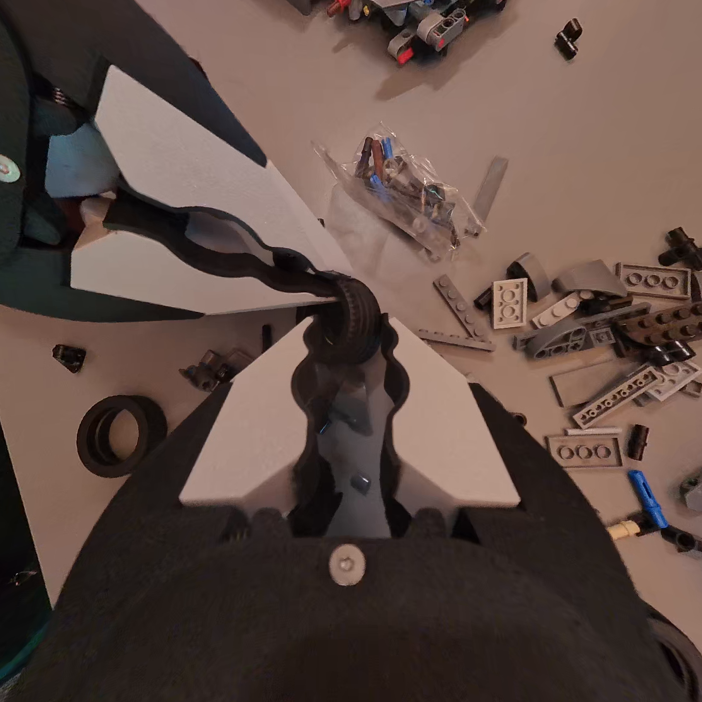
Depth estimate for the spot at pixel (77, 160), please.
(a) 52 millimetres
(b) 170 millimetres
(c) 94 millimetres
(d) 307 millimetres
c
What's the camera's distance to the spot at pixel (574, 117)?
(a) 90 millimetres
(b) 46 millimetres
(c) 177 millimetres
c
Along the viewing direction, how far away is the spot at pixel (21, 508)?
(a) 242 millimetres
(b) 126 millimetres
a
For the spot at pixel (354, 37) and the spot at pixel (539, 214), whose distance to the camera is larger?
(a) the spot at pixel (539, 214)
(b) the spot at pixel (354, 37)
b
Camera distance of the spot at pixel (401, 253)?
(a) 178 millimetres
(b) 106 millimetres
a
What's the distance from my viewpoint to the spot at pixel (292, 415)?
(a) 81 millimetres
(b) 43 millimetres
a
